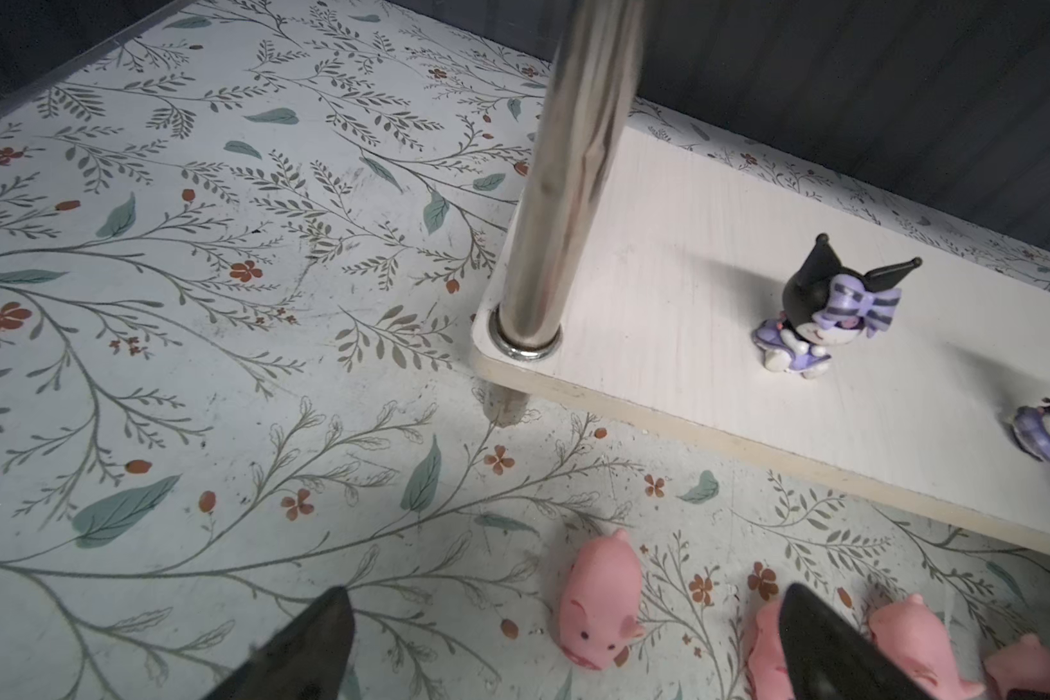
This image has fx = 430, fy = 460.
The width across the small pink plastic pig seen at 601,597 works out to 3.2cm.
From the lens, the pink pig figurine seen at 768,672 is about 18.2cm away.
